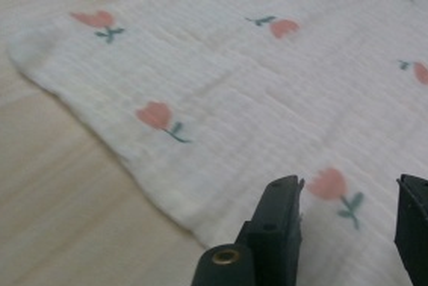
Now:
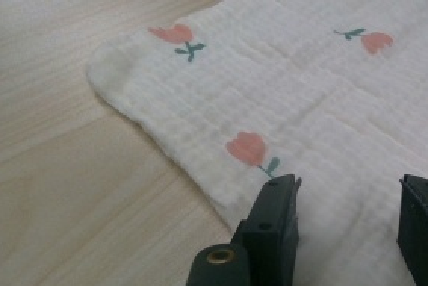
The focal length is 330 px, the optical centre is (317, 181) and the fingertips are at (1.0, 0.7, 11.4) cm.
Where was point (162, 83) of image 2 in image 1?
[81, 61]
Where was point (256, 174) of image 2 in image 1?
[160, 135]
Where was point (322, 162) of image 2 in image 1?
[221, 125]
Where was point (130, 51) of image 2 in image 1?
[52, 33]
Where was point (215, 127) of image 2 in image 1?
[127, 98]
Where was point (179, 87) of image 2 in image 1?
[96, 64]
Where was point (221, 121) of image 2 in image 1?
[133, 93]
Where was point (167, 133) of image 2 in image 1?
[81, 102]
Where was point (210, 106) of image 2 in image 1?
[124, 80]
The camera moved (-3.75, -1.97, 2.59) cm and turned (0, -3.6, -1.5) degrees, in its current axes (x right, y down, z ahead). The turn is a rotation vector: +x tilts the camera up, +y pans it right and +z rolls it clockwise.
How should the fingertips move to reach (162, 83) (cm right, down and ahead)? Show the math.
In image 1: (81, 61)
Lens distortion: small
Corrected for the turn = (81, 61) rotated by (0, 3.6, 1.5) degrees = (114, 60)
Shift in x = 114 - 162 = -48 px
Pixels from centre = 114 - 317 = -203 px
Depth = (focal length · move right - pixels from centre · move ahead) / shift = (330 · (-3.75) - (-203) · 2.59) / (-48) = (-1237.5 - (-525.77)) / (-48) = -711.73 / (-48) = 14.8 cm
Right of the camera = (x - centre x) · depth / focal length = (162 - 317) · 14.8 / 330 = -7.0 cm
Down from the camera = (y - centre y) · depth / focal length = (83 - 181) · 14.8 / 330 = -4.4 cm
From the fingertips = (right, down, depth) - fingertips = (-7.0, -4.4, 14.8) - (1.0, 0.7, 11.4) = (-8.0, -5.1, 3.4) cm
Is that point where the fingertips would close? no
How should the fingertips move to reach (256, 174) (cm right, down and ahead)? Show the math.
In image 1: (160, 135)
Lens distortion: small
Corrected for the turn = (160, 135) rotated by (0, 3.6, 1.5) degrees = (186, 133)
Shift in x = 186 - 256 = -70 px
Pixels from centre = 186 - 317 = -131 px
Depth = (focal length · move right - pixels from centre · move ahead) / shift = (330 · (-3.75) - (-131) · 2.59) / (-70) = (-1237.5 - (-339.29)) / (-70) = -898.21 / (-70) = 12.8 cm
Right of the camera = (x - centre x) · depth / focal length = (256 - 317) · 12.8 / 330 = -2.4 cm
Down from the camera = (y - centre y) · depth / focal length = (174 - 181) · 12.8 / 330 = -0.3 cm
From the fingertips = (right, down, depth) - fingertips = (-2.4, -0.3, 12.8) - (1.0, 0.7, 11.4) = (-3.4, -1.0, 1.4) cm
Is that point where the fingertips would close? no
